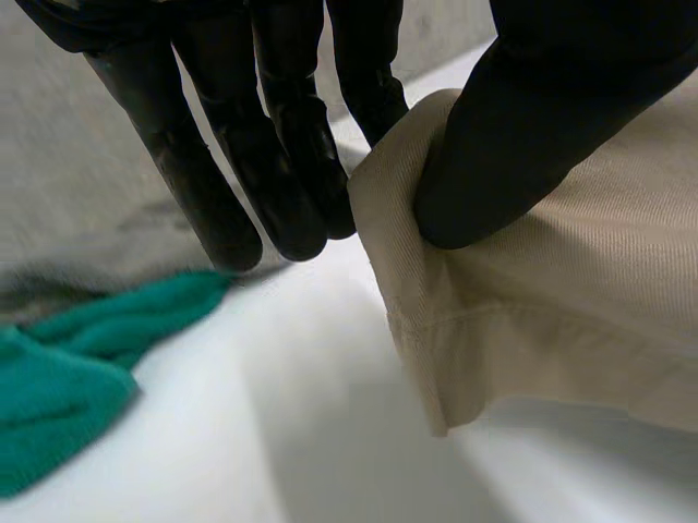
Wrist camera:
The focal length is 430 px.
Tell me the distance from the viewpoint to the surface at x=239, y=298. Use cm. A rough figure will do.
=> Depth: 34 cm.
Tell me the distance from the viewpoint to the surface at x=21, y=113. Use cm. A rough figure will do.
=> Depth: 55 cm.
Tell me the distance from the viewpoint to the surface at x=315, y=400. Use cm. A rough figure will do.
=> Depth: 23 cm.
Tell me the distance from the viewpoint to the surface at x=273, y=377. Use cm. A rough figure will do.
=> Depth: 26 cm.
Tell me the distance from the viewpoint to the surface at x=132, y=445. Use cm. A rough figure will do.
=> Depth: 25 cm.
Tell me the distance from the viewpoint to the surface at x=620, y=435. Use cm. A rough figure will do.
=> Depth: 16 cm.
